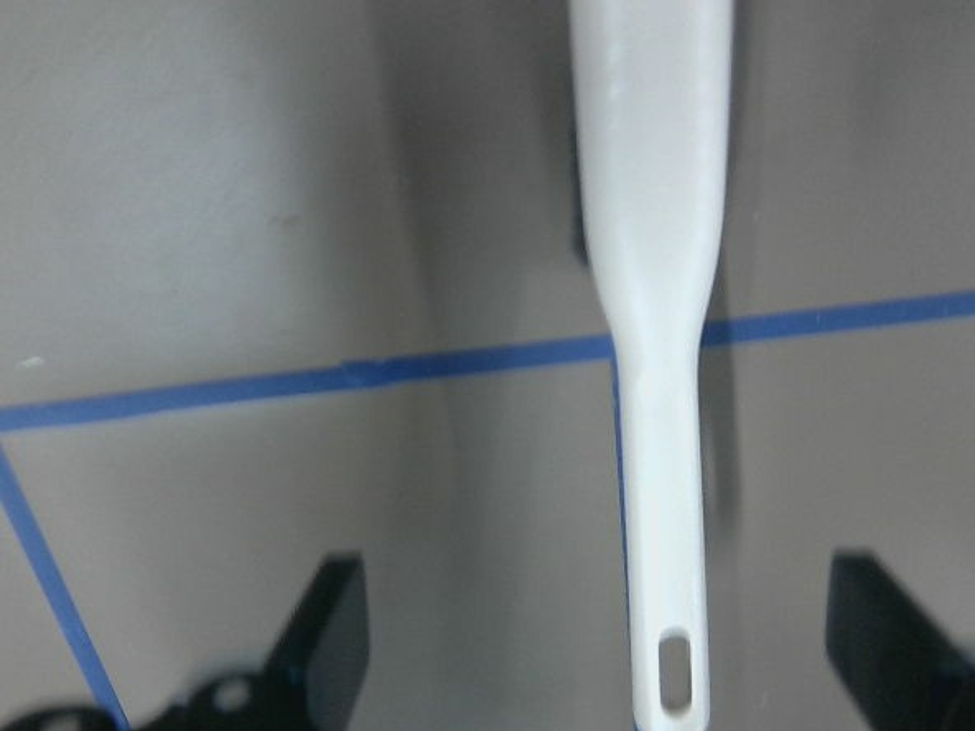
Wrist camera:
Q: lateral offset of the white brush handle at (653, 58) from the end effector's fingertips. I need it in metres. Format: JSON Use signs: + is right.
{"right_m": 0.013}
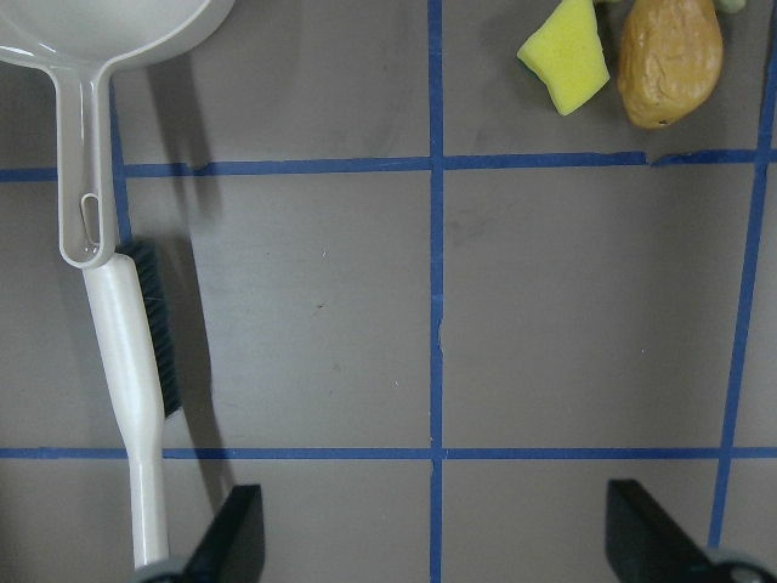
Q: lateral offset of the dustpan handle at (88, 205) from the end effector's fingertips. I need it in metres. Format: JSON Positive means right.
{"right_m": -0.207}
